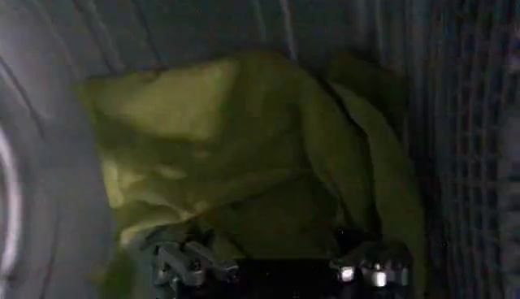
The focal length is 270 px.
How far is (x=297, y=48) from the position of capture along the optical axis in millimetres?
178

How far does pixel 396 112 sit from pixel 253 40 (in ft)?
0.342

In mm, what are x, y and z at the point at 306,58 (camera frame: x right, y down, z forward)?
(30, -64, 180)

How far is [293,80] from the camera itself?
17.4 cm

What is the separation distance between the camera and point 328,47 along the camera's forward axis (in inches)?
6.93

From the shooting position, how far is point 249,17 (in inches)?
6.95

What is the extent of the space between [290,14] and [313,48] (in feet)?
0.086

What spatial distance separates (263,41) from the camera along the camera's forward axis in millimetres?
181

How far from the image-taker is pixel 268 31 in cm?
17.8

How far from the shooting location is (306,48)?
0.583 ft

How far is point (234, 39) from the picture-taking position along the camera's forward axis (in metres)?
0.183

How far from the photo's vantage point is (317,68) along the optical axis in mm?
182

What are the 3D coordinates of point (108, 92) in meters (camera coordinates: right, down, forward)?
(-0.108, -0.043, 0.189)

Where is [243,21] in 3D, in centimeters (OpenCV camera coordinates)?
(-1.1, -8.7, 17.8)
